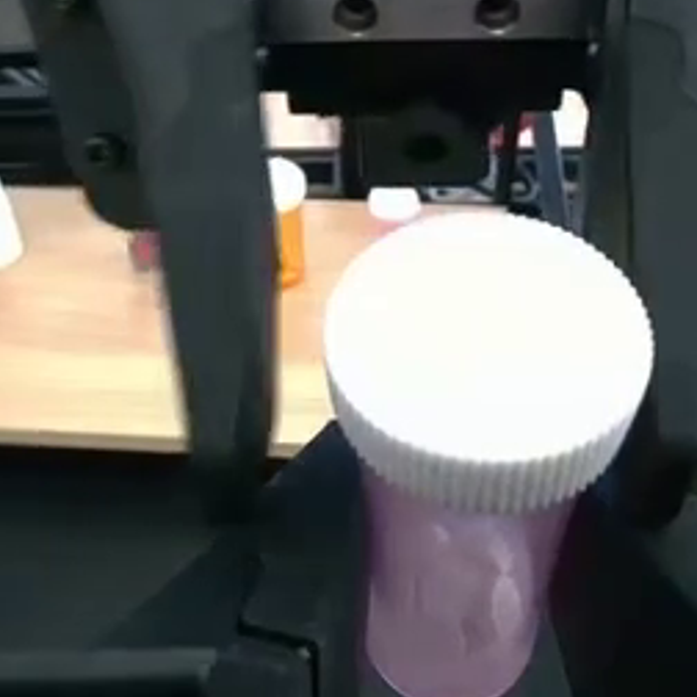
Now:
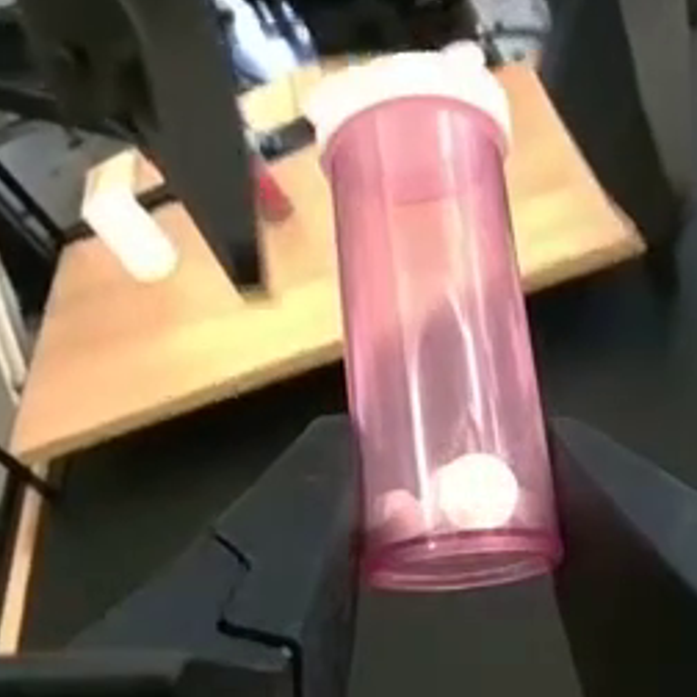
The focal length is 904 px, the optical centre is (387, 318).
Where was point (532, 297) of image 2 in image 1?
hidden
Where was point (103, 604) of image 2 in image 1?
out of view
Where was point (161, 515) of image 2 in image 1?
out of view
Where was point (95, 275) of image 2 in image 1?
out of view
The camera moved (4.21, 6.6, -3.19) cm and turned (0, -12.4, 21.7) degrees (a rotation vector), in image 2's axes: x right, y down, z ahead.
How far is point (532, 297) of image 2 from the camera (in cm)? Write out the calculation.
In image 1: hidden, so can't triangulate
Depth ≈ 51.7 cm
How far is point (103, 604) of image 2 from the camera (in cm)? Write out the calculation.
In image 1: out of view, so can't triangulate
Depth ≈ 49.9 cm
